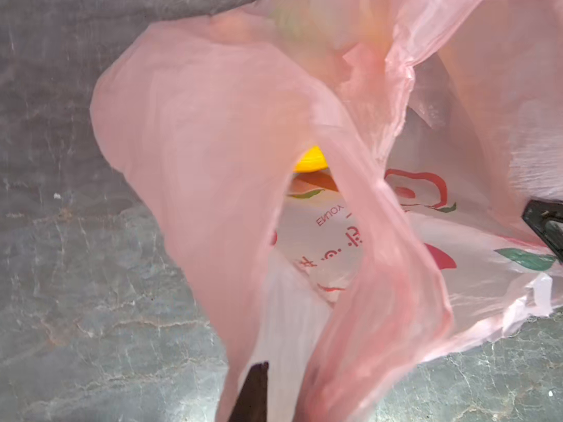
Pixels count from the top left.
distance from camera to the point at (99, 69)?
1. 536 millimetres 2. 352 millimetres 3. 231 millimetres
2
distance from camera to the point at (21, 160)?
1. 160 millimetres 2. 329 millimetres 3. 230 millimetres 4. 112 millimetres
2
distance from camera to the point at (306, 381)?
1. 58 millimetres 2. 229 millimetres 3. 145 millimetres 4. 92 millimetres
4
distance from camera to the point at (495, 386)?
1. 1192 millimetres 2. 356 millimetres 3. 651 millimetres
2
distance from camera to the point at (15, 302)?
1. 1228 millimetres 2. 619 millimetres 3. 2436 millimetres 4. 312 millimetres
4
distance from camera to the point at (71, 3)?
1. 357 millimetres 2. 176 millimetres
1
